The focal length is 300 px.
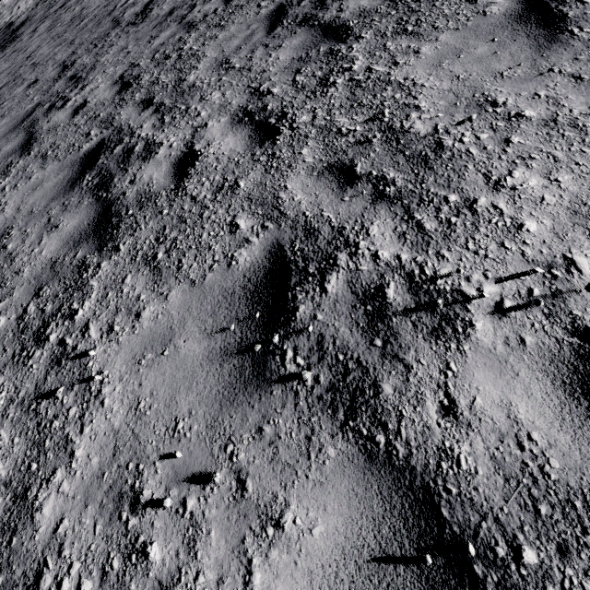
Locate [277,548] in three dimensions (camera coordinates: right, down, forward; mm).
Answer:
(-87, 1284, 1497)

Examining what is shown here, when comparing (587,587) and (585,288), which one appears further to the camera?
(585,288)

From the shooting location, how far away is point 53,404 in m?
2.31

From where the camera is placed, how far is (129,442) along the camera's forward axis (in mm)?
1967

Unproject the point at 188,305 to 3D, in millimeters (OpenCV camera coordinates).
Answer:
(-876, 87, 2426)

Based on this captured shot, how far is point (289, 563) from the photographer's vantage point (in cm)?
146

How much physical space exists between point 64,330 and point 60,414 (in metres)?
0.80

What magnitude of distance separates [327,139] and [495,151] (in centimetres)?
150

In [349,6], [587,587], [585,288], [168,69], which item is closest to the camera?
[587,587]

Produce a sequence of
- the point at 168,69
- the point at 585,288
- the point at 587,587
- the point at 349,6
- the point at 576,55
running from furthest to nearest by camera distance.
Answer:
the point at 168,69
the point at 349,6
the point at 576,55
the point at 585,288
the point at 587,587

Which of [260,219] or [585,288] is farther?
[260,219]

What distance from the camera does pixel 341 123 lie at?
122 inches

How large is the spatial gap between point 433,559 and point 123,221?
12.5 ft

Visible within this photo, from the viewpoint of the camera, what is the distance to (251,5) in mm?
5902

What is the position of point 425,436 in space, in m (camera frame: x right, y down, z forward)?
(0.69, 0.75, 1.57)

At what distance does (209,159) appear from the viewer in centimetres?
346

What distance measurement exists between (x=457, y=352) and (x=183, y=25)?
28.2 feet

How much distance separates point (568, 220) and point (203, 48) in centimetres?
638

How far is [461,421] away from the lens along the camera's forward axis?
5.12ft

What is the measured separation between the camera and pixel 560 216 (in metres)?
1.98

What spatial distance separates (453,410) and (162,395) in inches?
72.8

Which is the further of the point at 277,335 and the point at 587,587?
the point at 277,335

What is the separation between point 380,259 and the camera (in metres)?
2.16
